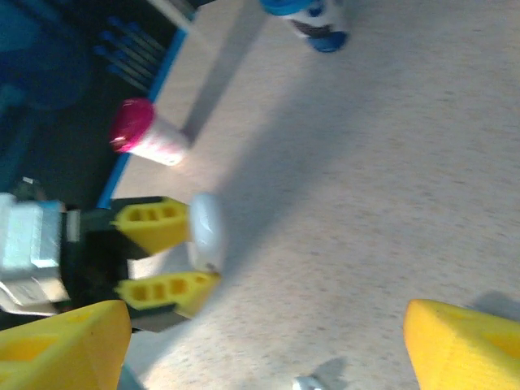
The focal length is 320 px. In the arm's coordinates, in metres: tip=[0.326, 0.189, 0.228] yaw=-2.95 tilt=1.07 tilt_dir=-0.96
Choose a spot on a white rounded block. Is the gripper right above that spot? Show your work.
White rounded block: pixel (208, 247)
Spot straight below the gripper: (429, 342)
Offset right in the image ≈ -0.076 m
Offset up in the image ≈ 0.049 m
Image right, in the arm's axes = (cos(yaw), sin(yaw)) = (cos(-2.95), sin(-2.95)) = (-0.982, -0.190)
Image up, in the arm's axes = (-sin(yaw), cos(yaw)) = (0.190, -0.982)
Move = offset right · image right + offset up · image up = -0.076 · (-0.982, -0.190) + 0.049 · (0.190, -0.982) = (0.084, -0.034) m
Target = tip + move = (0.326, 0.189) + (0.084, -0.034) = (0.410, 0.155) m
Length of the move = √(0.084² + (-0.034)²) = 0.091 m
Lined up (within 0.02 m)? 0.091 ≥ 0.02, so no
